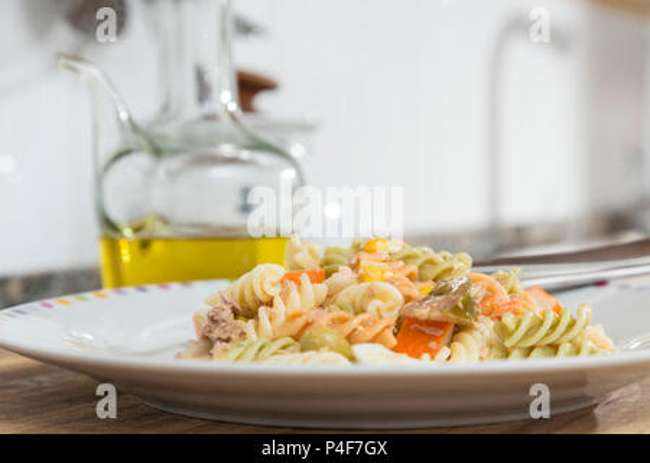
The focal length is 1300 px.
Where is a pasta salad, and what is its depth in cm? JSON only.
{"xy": [384, 310], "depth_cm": 44.6}
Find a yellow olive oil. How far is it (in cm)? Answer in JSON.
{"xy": [184, 258], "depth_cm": 68.3}
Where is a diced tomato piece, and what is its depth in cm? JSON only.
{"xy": [423, 337], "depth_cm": 44.6}
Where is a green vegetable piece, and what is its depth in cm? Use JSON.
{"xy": [447, 303], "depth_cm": 43.2}
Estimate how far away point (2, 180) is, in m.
0.808
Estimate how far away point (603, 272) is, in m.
0.542
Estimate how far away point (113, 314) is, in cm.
52.3
